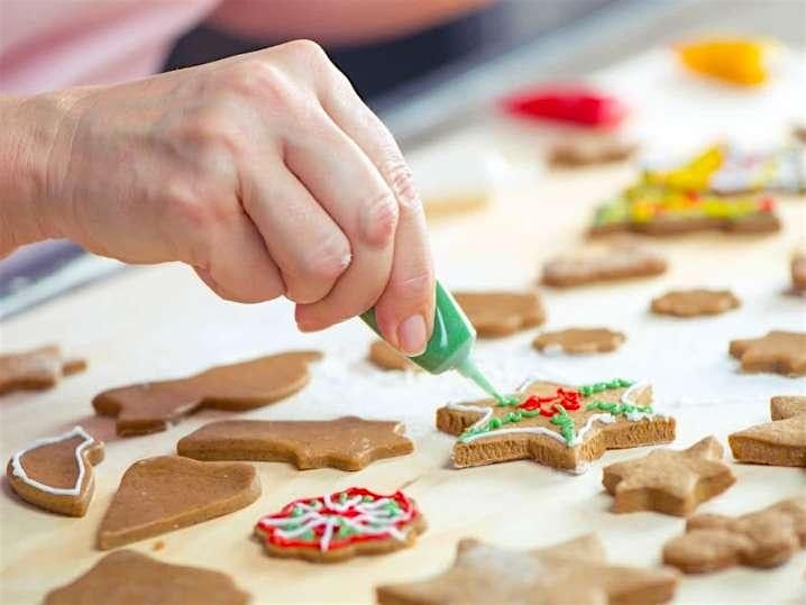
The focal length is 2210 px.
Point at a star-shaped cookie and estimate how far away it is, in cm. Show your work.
Location: (556, 423)
Opposite edges: (441, 430), (672, 419)
Apparent span = √((672 − 441)² + (430 − 419)²) = 231 px
True span ≈ 7.4 cm
Depth = focal length × true span ÷ apparent span = 2210 × 7.4 ÷ 231 = 70.8 cm
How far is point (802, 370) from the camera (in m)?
0.75
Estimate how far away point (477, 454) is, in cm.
70.3
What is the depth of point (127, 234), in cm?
68.8
